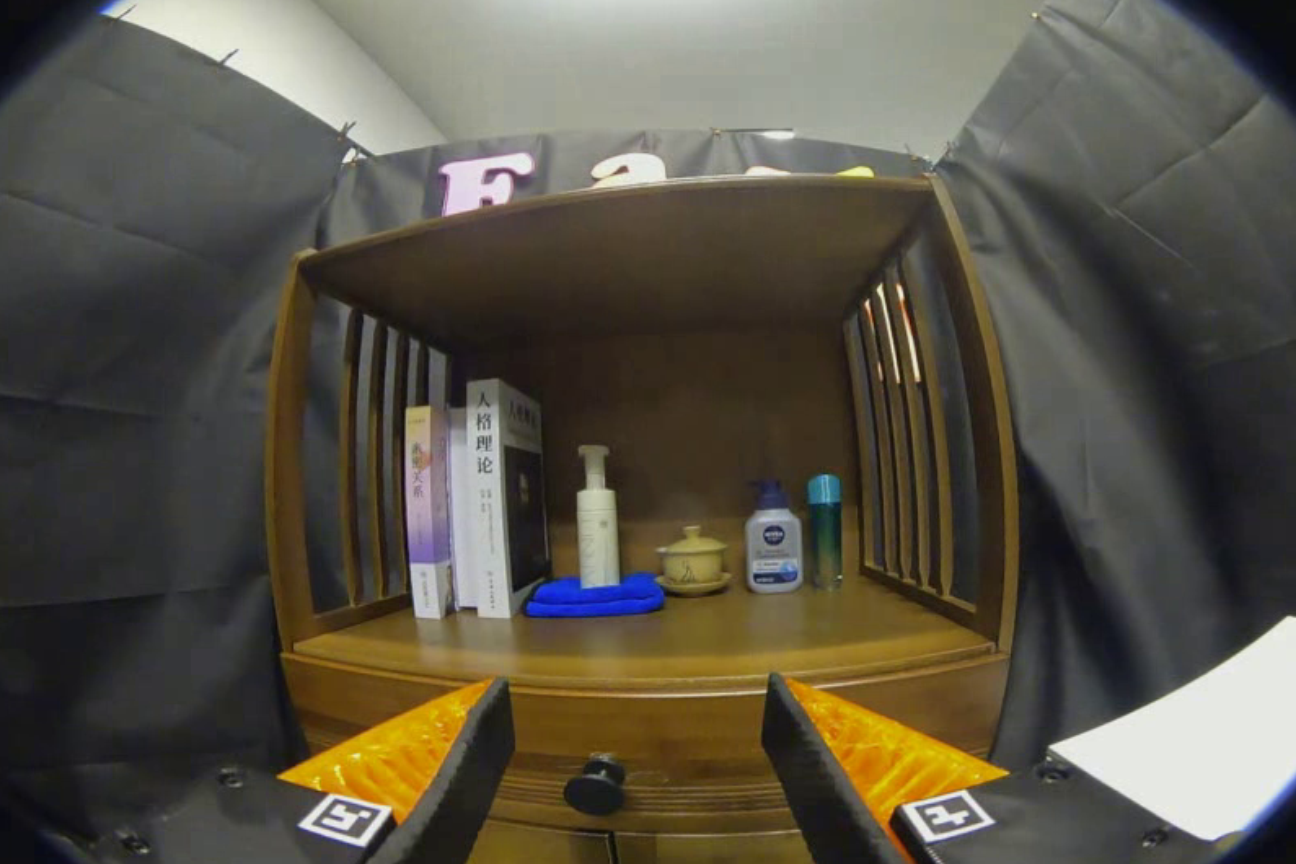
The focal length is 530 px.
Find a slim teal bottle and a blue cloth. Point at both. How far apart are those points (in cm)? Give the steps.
Slim teal bottle: at (825, 528), depth: about 54.6 cm
Blue cloth: at (564, 597), depth: about 49.2 cm
Difference across the image: about 27.7 cm
Depth difference = 54.6 - 49.2 = 5.4 cm
Straight-line distance = sqrt(difference across the image^2 + depth difference^2) = sqrt(27.7^2 + 5.4^2) = 28.2 cm
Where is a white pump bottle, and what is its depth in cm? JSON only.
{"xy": [594, 499], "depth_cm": 56.7}
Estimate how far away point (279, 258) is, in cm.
93.6
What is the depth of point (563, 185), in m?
1.205
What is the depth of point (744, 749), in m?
0.279
